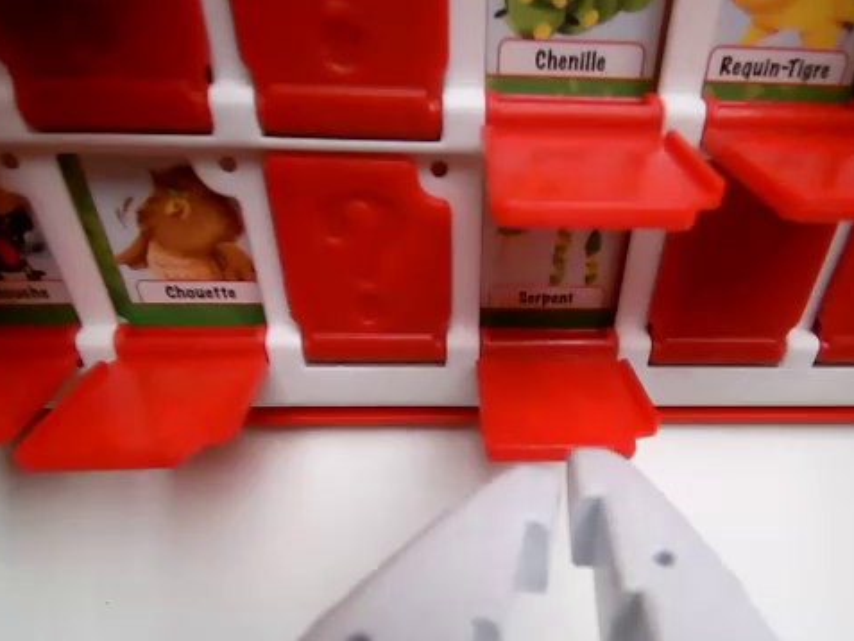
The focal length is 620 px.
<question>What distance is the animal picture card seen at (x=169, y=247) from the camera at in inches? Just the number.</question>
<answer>4</answer>
